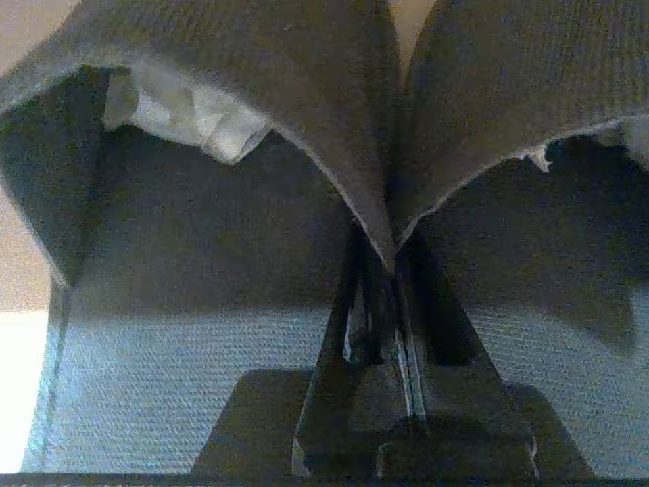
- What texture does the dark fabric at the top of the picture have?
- Fine ribbed lines
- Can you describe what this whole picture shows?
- It is a grainy close-up of two dark grey fabric pieces side by side, looking like a pair of slippers, with curved openings and lighter grey-blue surfaces below. Something whitish and crumpled shows under the left flap, and a small pale scrap shows under the right one. A dark gripper reaches in from the bottom, where the two pieces meet.
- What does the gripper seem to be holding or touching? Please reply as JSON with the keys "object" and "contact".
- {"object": "grey fabric edges where the two pieces meet", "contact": "appears to be between or touching the gripper fingers"}
- What is the distance between the camera and the slippers at x=186, y=270? Round it. Tell me briefly.
- Estimated at 14 cm.
